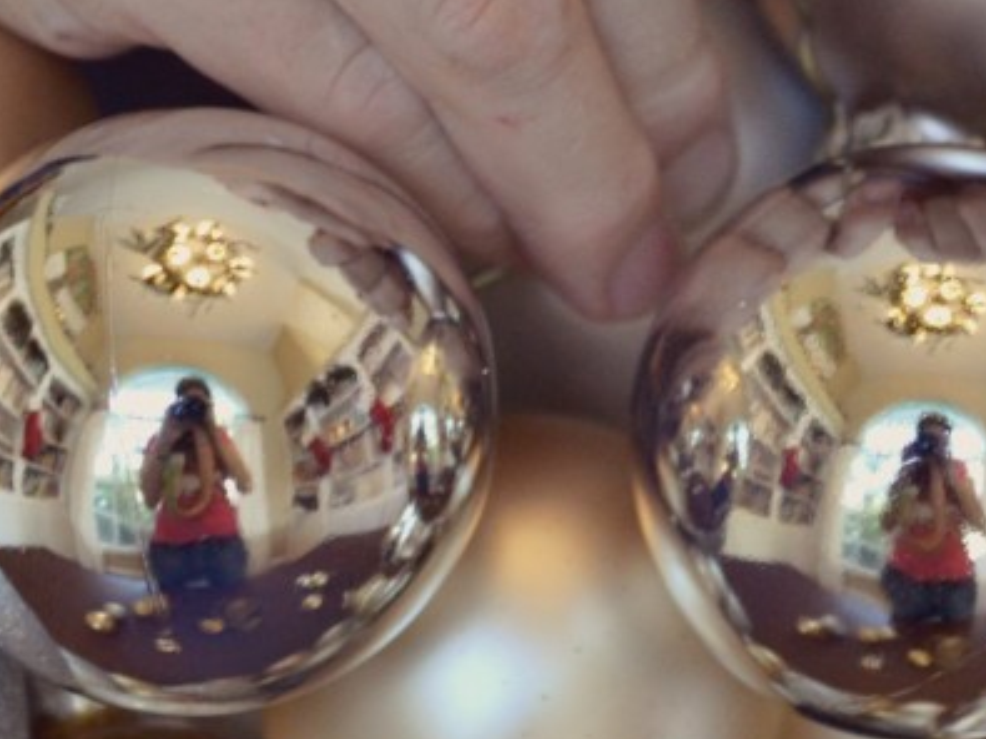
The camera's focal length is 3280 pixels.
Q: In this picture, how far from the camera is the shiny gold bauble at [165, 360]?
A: Its depth is about 0.317 metres.
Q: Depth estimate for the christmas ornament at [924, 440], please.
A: About 0.318 metres from the camera.
